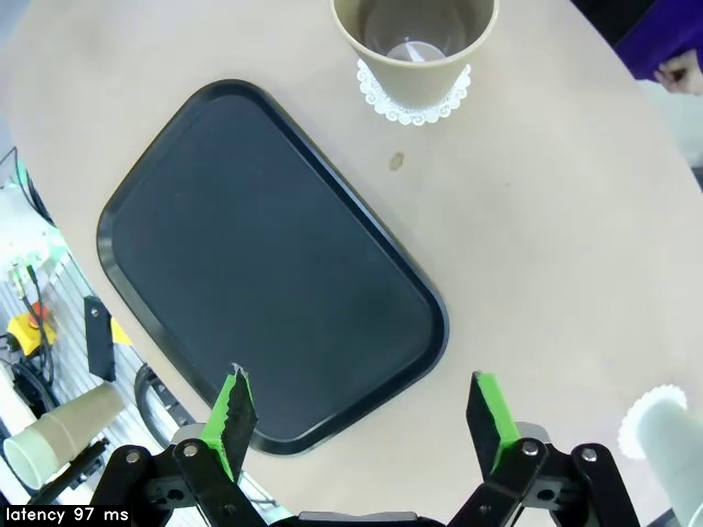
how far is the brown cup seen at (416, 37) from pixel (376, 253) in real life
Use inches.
7 inches

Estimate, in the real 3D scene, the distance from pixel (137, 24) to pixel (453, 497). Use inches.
Around 25 inches.

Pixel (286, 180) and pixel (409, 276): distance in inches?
roughly 5 inches

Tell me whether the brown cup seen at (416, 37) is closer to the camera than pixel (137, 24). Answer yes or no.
Yes

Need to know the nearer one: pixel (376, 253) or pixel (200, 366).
Pixel (376, 253) is nearer.

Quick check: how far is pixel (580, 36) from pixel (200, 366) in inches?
I'd say 20 inches.

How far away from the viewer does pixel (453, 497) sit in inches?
It's roughly 15 inches from the lens.

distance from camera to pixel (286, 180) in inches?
Around 13 inches.

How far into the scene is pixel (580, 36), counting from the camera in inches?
Somewhere near 11 inches.

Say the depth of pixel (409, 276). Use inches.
13 inches from the camera.

